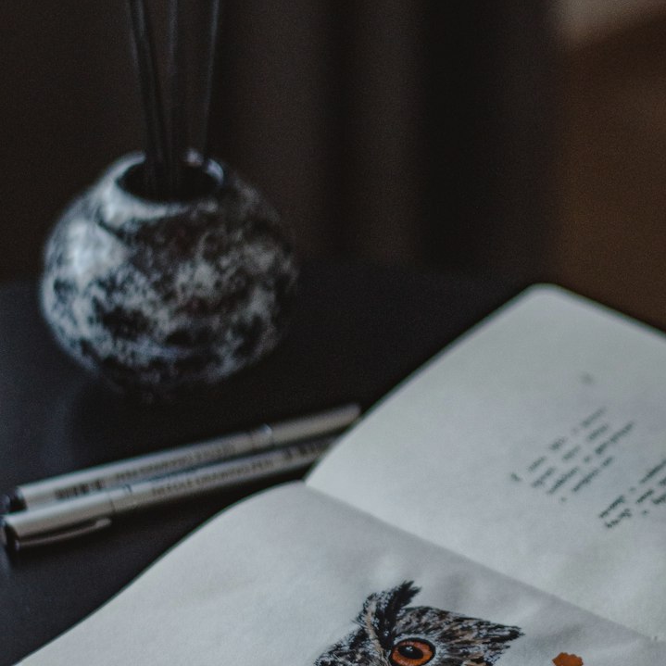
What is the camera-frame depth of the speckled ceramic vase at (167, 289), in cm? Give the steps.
Edges: (41, 275), (297, 275)
Real size parallel to the image plane: about 9.9 cm
Size in pixels = 297 - 41 = 256 px
Focal length: about 2760 px
Depth = focal length * real size / size in pixels = 2760 * 9.9 / 256 = 106.7 cm
